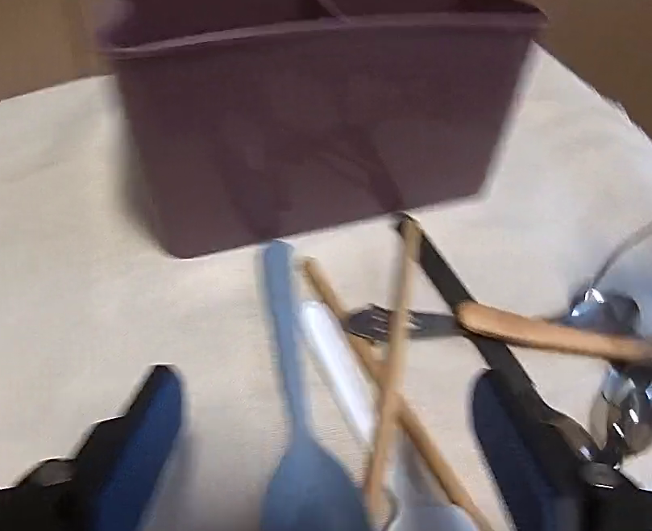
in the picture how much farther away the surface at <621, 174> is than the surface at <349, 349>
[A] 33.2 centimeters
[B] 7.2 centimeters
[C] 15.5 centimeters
B
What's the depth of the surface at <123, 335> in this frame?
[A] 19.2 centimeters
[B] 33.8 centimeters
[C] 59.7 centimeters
A
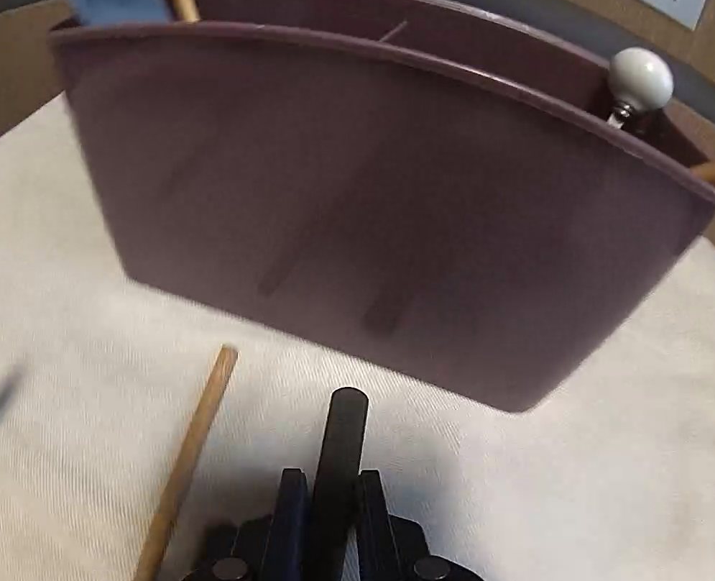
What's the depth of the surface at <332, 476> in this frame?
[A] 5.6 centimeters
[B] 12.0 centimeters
B
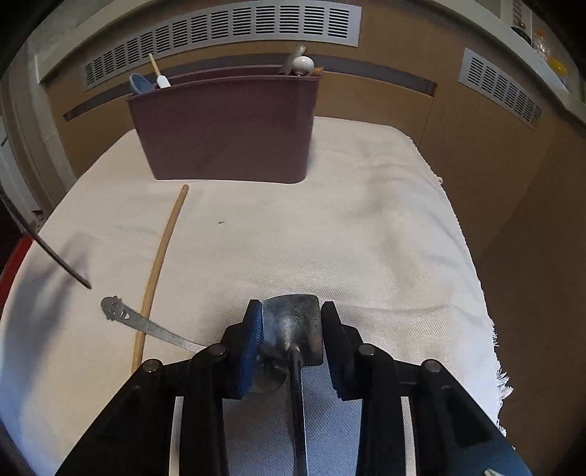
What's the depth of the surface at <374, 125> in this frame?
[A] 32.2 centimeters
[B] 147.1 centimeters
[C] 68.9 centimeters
A
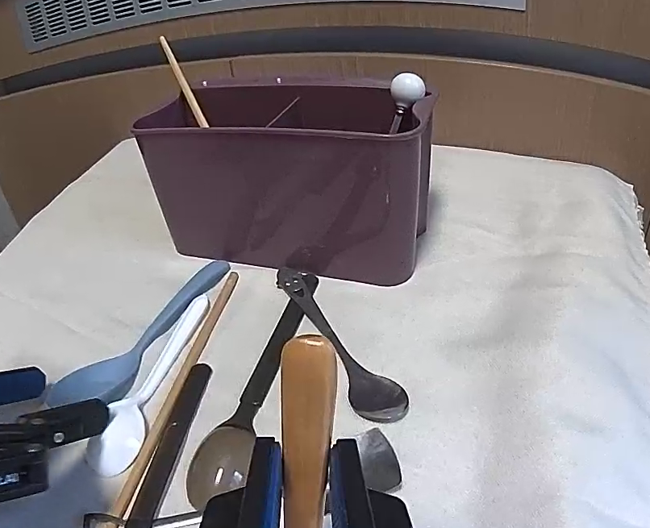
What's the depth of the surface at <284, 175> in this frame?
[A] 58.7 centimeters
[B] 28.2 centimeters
B
